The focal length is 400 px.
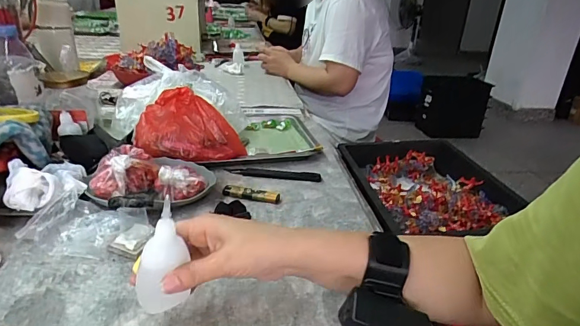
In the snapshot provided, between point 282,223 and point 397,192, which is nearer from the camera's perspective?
point 282,223

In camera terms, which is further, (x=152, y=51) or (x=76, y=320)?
(x=152, y=51)

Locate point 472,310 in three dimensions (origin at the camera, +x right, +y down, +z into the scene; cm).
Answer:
(16.0, 13.0, 35.1)

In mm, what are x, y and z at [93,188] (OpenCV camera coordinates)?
(-246, 32, 501)

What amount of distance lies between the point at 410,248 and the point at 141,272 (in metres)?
0.228

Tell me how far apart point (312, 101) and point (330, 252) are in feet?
3.017

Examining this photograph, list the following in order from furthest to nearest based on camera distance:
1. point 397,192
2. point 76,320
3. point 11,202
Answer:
point 397,192 → point 11,202 → point 76,320

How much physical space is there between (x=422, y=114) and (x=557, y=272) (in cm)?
258.8

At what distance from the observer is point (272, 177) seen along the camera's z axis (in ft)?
2.011

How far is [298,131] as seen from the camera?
2.569ft

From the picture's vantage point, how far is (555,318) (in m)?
0.282

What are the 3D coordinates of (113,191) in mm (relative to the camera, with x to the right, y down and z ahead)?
(-219, 35, 496)

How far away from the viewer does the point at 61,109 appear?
0.614 metres

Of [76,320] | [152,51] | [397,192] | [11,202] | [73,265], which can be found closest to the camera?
[76,320]

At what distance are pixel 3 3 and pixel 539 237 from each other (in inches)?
30.92

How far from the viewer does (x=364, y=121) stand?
124.3 cm

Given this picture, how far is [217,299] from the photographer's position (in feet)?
1.256

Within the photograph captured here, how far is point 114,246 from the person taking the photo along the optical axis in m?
0.440

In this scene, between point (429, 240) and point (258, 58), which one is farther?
point (258, 58)

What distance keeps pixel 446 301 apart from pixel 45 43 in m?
0.896

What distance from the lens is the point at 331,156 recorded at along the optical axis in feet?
2.288

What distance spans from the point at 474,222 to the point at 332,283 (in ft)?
1.777

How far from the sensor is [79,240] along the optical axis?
44.7cm
